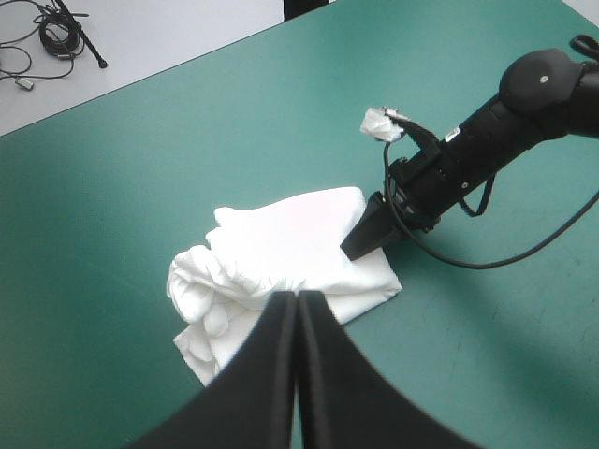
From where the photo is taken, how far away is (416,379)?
1.475ft

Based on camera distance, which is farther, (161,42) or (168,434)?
(161,42)

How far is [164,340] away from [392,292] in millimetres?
242

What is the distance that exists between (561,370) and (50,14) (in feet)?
7.367

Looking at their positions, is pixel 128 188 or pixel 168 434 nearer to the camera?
pixel 168 434

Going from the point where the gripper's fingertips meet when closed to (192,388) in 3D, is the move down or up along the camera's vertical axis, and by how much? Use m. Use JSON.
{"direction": "down", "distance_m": 0.151}

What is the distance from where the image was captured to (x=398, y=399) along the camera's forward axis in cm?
7.1

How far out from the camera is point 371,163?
0.585 meters

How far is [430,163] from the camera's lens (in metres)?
0.407

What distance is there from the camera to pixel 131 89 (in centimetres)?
65.6

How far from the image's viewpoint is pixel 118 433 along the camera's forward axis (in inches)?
17.13

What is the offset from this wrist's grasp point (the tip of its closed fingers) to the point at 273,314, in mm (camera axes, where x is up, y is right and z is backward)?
(7, -6, 19)

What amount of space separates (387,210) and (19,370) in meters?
0.396

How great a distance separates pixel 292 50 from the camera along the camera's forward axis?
69.0 cm

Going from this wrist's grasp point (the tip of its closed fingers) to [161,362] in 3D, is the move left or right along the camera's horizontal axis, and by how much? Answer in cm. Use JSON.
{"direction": "left", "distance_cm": 13.6}

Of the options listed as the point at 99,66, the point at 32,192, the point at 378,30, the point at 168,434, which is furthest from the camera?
the point at 99,66

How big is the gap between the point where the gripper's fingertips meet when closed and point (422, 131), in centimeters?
31.9

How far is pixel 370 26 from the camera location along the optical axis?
2.342 ft

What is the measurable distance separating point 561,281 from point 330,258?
24.6 centimetres

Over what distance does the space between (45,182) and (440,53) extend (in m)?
0.565

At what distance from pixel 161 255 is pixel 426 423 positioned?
19.40 inches

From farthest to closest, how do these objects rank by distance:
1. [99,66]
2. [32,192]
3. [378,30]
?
[99,66] → [378,30] → [32,192]

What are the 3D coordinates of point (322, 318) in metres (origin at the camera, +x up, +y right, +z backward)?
(-0.025, 0.006, -0.099)

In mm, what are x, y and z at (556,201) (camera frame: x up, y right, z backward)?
(0, 306, -549)

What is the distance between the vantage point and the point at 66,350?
1.557 ft

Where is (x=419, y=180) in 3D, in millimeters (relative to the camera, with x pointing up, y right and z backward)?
(19, 112, -418)
